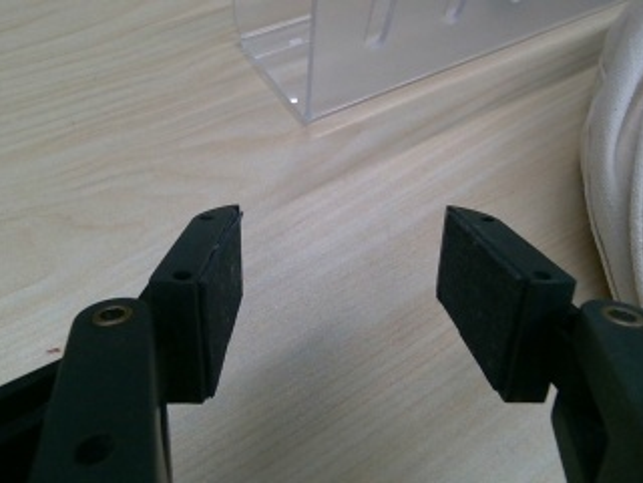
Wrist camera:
which farther pixel (3, 77) vs pixel (250, 431) = pixel (3, 77)
pixel (131, 162) distance to camera (cm) = 16.8
pixel (191, 127) camera range (cm) = 18.0
pixel (489, 109) depth (cm) = 20.0
point-to-point distance pixel (250, 431)–pixel (77, 349) (cm) = 7.1
